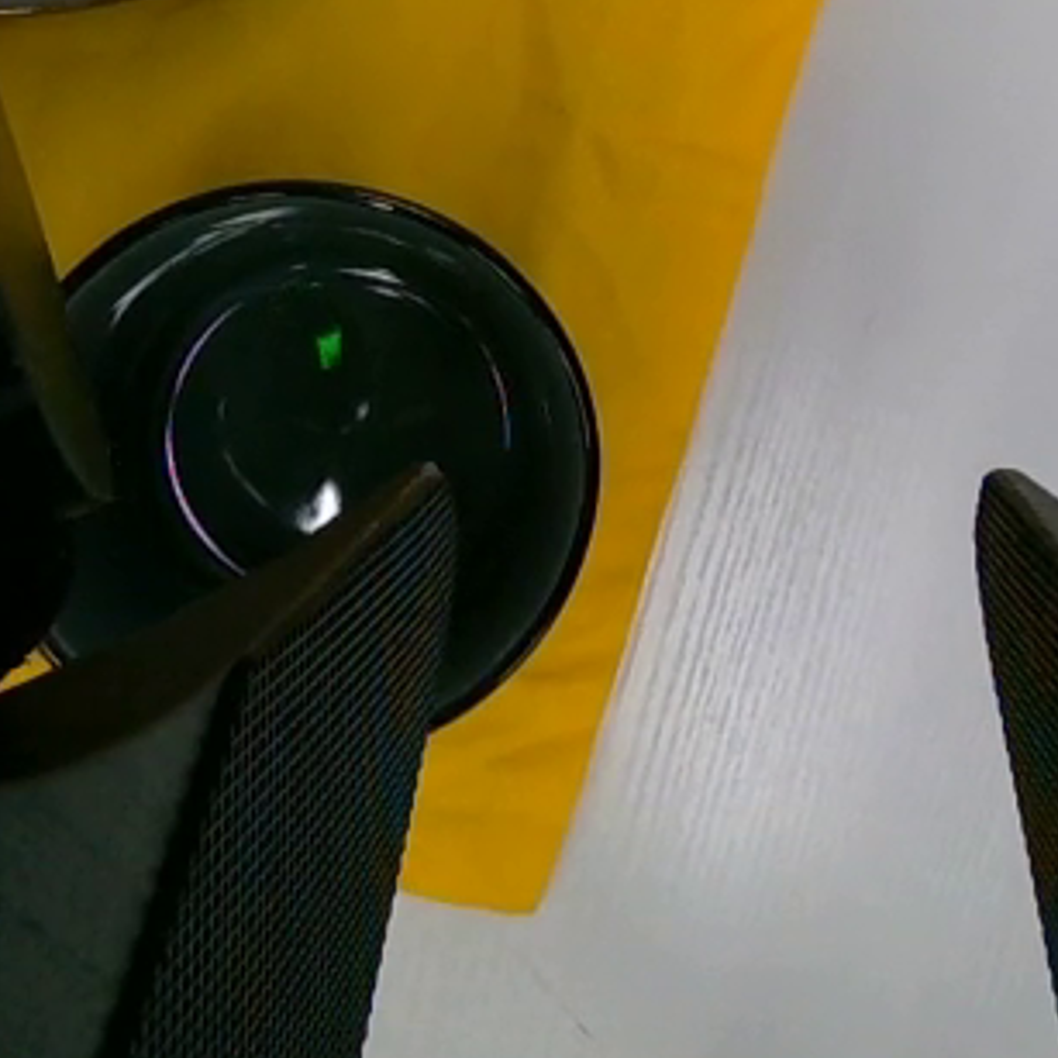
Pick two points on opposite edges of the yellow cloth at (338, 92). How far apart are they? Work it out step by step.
True size ≈ 14.5 cm
Opposite edges: (85, 14), (750, 220)
Size in the image = √((750 - 85)² + (220 - 14)²) = 696 px
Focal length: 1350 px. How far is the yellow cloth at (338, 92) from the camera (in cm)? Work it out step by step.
Depth = focal length × true size / size in the image = 1350 × 14.5 / 696 = 28.1 cm
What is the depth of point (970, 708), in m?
0.321
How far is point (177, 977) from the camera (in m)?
0.077
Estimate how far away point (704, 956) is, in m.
0.307
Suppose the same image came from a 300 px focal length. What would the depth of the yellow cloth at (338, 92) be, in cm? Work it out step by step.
Depth = focal length × true size / size in the image = 300 × 14.5 / 696 = 6.2 cm
